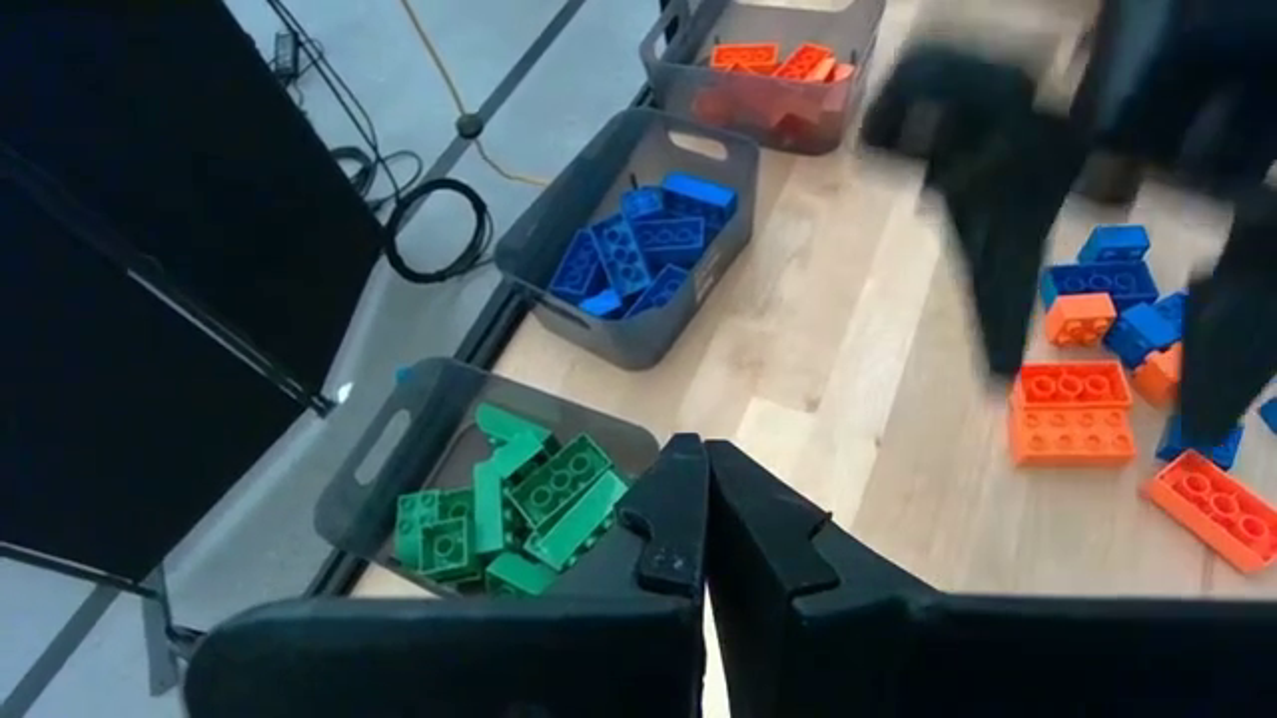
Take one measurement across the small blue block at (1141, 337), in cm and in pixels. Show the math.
Actual size ≈ 2.9 cm
Edges: (1120, 317), (1154, 350)
Apparent size = √((1154 - 1120)² + (350 - 317)²) = 47 px
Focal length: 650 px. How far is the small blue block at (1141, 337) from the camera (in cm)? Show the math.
Depth = focal length · actual size / apparent size = 650 · 2.9 / 47 = 40.1 cm
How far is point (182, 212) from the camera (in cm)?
123.4
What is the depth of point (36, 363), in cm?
109.7
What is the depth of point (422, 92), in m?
2.242
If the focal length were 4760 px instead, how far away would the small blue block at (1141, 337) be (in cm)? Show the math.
Depth = focal length · actual size / apparent size = 4760 · 2.9 / 47 = 293.7 cm
